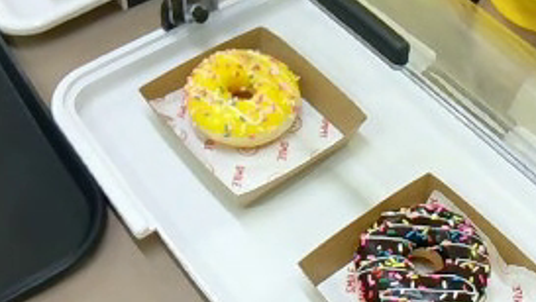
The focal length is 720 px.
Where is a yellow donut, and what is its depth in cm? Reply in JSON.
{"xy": [240, 91], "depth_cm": 60.1}
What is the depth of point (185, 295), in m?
0.51
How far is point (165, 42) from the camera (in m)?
0.66
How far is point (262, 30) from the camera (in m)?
0.65
